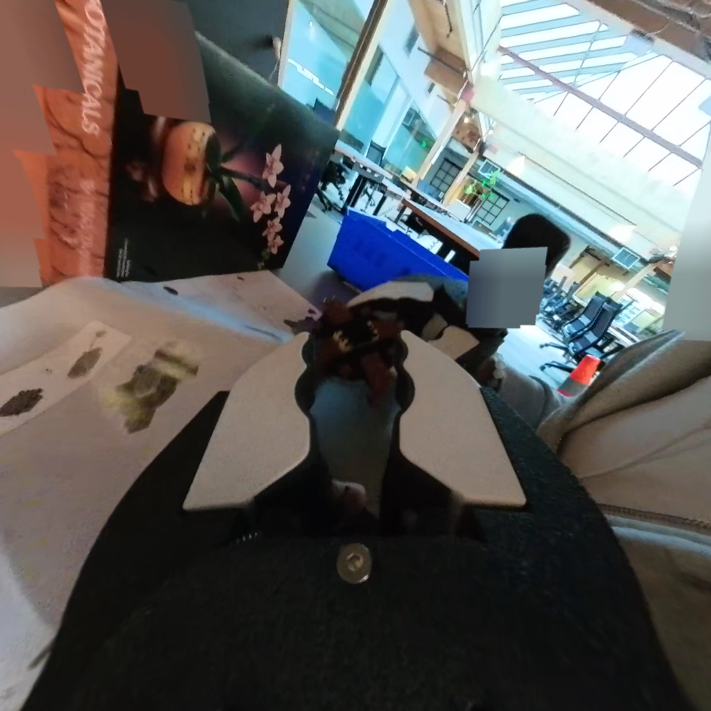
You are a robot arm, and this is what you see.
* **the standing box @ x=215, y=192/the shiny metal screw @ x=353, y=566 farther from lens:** the standing box
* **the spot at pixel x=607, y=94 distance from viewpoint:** 4.32 m
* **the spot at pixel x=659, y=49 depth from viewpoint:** 2.72 m
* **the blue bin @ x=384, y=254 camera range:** 0.48 m
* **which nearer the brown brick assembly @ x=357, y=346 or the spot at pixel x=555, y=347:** the brown brick assembly @ x=357, y=346
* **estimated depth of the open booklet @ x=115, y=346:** 0.21 m
